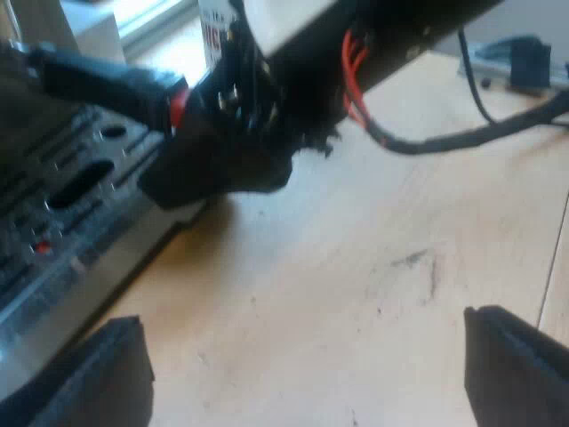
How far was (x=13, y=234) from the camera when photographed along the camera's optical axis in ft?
1.070

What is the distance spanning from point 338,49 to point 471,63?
39.6 cm

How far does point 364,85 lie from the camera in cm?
22.9

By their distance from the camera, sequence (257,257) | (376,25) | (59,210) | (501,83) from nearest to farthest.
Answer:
(376,25) → (59,210) → (257,257) → (501,83)

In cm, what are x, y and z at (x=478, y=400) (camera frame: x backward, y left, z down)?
(-11.4, -3.9, 3.6)

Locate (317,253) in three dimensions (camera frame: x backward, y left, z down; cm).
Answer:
(-39.3, -1.9, 1.9)

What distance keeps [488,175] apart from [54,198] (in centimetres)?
33.8

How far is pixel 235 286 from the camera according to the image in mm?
370

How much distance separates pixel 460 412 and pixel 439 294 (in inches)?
3.29

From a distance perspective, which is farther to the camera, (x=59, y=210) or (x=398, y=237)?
(x=398, y=237)

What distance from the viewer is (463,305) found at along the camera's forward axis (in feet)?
1.192

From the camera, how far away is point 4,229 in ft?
1.079

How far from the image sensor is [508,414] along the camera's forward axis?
100 millimetres

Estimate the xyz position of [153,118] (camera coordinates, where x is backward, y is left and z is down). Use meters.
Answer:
(-0.262, 0.067, -0.053)

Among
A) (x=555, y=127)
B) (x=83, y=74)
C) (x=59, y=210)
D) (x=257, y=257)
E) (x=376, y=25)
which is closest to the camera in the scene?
(x=376, y=25)

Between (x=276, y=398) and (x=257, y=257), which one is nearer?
(x=276, y=398)

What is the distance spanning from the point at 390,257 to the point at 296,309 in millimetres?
83

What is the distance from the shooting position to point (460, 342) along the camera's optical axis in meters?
0.343

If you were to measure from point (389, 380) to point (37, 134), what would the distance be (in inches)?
11.75

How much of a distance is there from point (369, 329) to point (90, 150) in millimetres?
230

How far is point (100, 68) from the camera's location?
0.885 ft

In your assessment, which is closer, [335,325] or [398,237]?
[335,325]

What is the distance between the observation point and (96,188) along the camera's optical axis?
0.357 m
